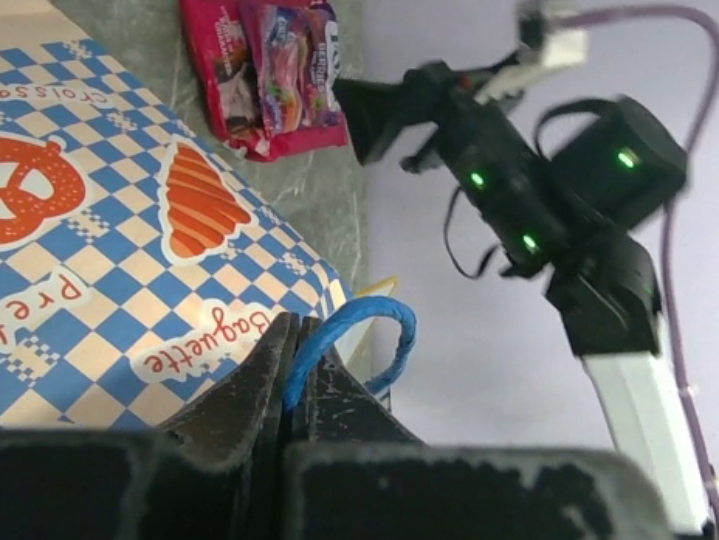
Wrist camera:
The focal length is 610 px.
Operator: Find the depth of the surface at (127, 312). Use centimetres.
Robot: That's 19.3 centimetres.
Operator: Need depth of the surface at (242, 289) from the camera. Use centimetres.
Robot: 22.6 centimetres from the camera.
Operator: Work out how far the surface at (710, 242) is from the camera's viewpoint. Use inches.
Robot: The depth is 30.5 inches.
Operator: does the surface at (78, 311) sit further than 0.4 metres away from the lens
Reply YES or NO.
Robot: NO
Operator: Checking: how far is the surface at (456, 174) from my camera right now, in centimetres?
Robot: Roughly 44.5 centimetres from the viewpoint.
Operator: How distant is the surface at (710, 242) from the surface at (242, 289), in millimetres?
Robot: 731 millimetres
